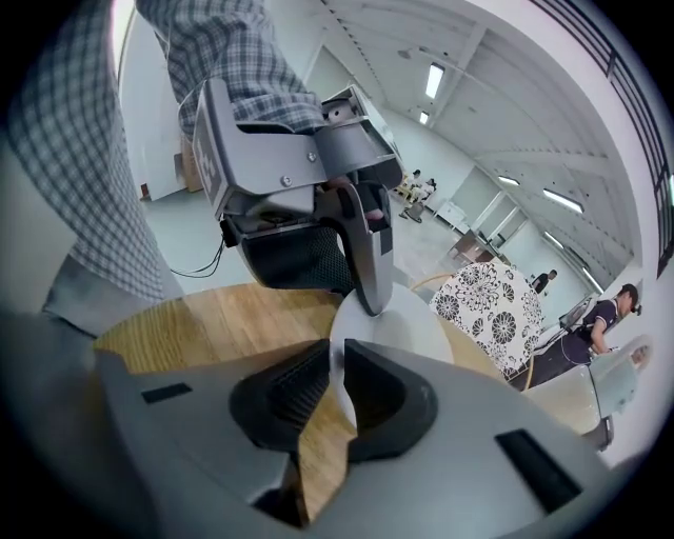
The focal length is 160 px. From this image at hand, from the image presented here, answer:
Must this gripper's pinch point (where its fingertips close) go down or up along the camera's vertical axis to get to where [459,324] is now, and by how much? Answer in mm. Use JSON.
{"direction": "down", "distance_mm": 147}

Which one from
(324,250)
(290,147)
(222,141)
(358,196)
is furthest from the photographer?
(324,250)

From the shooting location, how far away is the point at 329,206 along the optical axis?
0.12 meters

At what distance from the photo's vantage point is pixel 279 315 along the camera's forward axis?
0.12 metres

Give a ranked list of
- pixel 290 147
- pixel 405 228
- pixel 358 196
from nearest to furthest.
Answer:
pixel 290 147
pixel 358 196
pixel 405 228

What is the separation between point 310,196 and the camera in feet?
0.32

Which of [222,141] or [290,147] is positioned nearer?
[222,141]

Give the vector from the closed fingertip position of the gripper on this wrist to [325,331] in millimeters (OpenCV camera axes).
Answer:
(-2, 3, 22)

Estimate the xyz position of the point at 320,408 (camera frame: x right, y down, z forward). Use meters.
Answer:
(-0.011, 0.099, 0.087)

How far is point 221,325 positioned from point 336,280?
0.10 m

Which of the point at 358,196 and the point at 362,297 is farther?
the point at 362,297

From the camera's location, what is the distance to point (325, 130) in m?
0.09

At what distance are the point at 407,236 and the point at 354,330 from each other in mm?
3126

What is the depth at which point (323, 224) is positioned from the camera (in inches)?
4.99

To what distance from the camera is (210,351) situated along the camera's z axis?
8.5cm

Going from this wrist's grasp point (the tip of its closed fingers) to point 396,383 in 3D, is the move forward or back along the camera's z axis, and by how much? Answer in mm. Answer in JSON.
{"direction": "back", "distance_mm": 60}

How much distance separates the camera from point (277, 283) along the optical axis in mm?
120

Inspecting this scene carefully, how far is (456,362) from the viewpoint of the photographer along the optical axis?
14.8 centimetres

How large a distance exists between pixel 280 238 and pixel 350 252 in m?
0.06

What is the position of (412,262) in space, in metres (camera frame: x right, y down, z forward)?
(1.170, -0.029, 2.338)

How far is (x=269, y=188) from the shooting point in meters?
0.08

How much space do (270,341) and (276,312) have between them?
0.97 inches

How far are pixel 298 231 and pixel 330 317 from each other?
0.260 feet

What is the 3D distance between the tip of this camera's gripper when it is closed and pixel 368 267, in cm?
6.2

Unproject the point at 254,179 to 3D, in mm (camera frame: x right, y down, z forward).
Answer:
(-43, -44, 72)

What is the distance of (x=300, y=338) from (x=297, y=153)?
13.2cm

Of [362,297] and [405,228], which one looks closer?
[362,297]
